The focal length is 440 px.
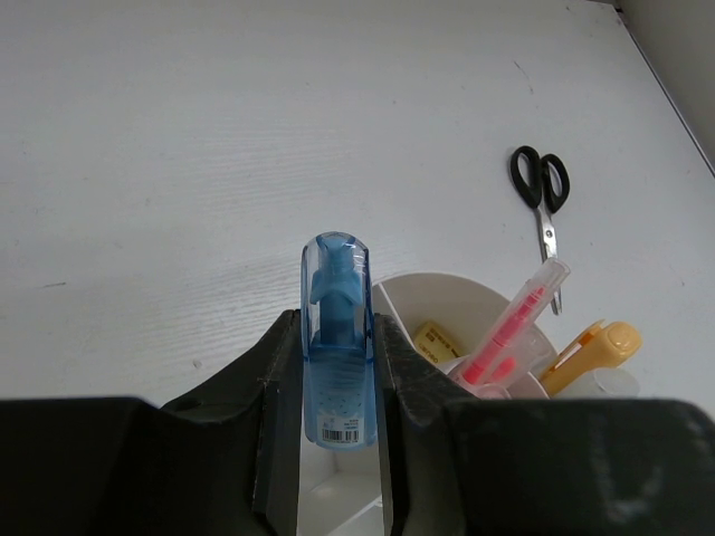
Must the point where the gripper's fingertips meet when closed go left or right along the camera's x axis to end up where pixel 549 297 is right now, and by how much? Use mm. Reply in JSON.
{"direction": "right", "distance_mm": 65}

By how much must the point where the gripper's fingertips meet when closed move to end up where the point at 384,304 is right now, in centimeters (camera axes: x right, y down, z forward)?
(1.6, -0.4, 3.6)

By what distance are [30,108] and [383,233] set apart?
22.6cm

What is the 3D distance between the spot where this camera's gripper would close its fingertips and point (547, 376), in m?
0.103

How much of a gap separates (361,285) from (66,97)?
24.4 centimetres

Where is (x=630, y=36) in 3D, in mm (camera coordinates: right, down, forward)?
(375, -331, 601)

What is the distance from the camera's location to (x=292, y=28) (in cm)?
35.2

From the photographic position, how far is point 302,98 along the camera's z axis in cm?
32.9

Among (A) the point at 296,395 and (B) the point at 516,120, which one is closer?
(A) the point at 296,395

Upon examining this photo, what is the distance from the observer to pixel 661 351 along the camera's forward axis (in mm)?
388

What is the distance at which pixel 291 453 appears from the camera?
0.339 feet

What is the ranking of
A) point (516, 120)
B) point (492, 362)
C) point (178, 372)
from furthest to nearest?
point (516, 120)
point (178, 372)
point (492, 362)

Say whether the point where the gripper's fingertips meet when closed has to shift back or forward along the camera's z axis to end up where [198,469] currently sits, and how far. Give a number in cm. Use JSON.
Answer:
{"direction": "back", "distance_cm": 9.7}

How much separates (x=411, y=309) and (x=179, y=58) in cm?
24.0

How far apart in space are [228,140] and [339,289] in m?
0.205

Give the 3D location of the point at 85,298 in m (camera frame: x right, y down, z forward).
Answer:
(-0.143, 0.013, 0.225)

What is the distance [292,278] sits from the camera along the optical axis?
27.4 centimetres

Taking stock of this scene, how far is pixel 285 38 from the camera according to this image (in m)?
0.345

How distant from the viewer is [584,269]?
0.386 metres

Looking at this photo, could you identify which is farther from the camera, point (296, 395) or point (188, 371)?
point (188, 371)

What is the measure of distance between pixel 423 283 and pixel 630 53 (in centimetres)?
57.9

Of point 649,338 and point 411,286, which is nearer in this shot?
point 411,286

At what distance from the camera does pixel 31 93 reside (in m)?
0.252

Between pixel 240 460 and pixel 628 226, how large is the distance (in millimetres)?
476

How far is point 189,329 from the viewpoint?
24.0 cm

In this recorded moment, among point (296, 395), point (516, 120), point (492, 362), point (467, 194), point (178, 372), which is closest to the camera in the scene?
point (296, 395)

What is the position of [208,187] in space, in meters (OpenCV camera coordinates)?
(-0.096, -0.055, 0.274)
